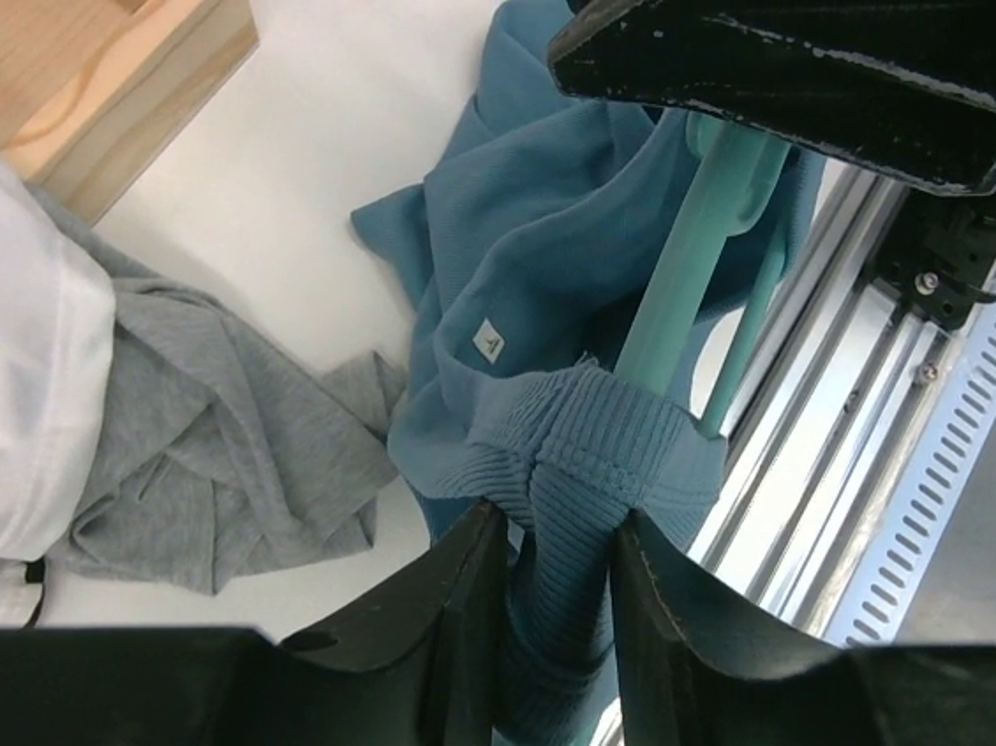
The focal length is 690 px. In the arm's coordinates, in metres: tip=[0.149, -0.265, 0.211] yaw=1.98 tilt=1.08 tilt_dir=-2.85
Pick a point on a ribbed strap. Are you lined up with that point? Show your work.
Ribbed strap: at (587, 450)
Spot straight below the gripper: (556, 512)
Offset right in the image ~ 0.000 m
Offset up in the image ~ 0.009 m
Image right, in the arm's axes = (cos(yaw), sin(yaw)) = (cos(1.98), sin(1.98)) = (-0.398, 0.917)
Image up, in the arm's axes = (-sin(yaw), cos(yaw)) = (-0.917, -0.398)
Move = offset right * image right + offset up * image up = 0.000 * (-0.398, 0.917) + 0.009 * (-0.917, -0.398) = (-0.008, -0.004) m
Goal = tip + move = (0.149, -0.265) + (-0.008, -0.004) = (0.141, -0.269) m
Length of the move = sqrt((-0.008)**2 + (-0.004)**2) = 0.009 m
Lined up (within 0.02 m)? 0.009 < 0.02, so yes
